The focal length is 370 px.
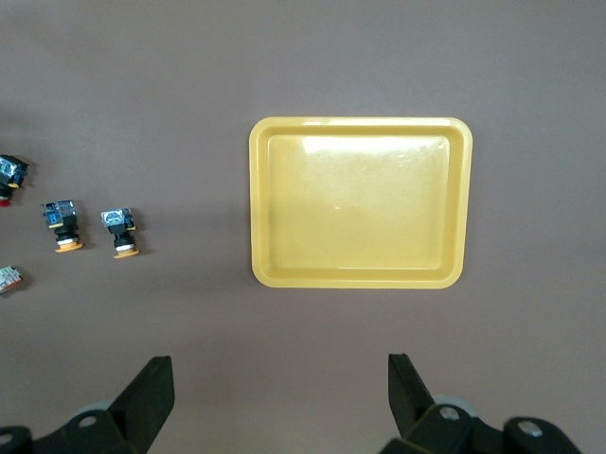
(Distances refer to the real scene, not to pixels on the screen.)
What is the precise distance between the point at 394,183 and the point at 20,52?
2.010 ft

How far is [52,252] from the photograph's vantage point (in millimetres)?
615

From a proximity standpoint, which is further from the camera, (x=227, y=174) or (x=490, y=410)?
(x=490, y=410)

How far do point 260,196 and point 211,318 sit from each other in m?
0.230

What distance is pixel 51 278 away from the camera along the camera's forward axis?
62.3 centimetres

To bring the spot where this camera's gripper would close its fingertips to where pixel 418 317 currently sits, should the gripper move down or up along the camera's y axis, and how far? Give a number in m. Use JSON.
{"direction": "down", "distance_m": 0.089}

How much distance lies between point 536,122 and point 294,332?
0.507 meters

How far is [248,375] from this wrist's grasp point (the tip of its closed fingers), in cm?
52.3

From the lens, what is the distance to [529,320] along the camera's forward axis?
1.997 feet

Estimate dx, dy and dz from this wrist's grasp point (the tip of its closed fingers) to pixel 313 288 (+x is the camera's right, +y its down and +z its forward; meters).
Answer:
(0.025, 0.039, 0.446)

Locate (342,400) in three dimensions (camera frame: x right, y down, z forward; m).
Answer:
(0.065, 0.303, 0.642)

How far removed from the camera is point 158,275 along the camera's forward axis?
616 millimetres

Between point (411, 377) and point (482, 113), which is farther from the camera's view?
point (482, 113)

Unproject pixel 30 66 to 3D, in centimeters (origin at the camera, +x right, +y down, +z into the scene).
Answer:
(-42.6, -25.1, 56.3)

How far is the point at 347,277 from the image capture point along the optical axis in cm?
59.0

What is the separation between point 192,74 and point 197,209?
0.209 m

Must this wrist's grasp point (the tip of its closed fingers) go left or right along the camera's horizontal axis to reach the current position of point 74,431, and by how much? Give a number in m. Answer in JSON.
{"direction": "left", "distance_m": 0.053}

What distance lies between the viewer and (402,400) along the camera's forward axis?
0.412ft

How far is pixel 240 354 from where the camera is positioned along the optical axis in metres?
0.634

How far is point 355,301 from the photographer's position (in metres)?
0.612

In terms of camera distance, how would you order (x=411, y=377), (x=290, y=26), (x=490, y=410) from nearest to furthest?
(x=411, y=377)
(x=290, y=26)
(x=490, y=410)

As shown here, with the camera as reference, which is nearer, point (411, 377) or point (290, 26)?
point (411, 377)

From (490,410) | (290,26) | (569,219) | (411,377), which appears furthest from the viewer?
(490,410)

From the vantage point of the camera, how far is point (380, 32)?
540 millimetres

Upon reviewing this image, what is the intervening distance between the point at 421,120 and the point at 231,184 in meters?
0.308

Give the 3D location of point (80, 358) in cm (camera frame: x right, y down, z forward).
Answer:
(-40.1, 23.2, 64.6)

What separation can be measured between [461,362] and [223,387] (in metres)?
0.416
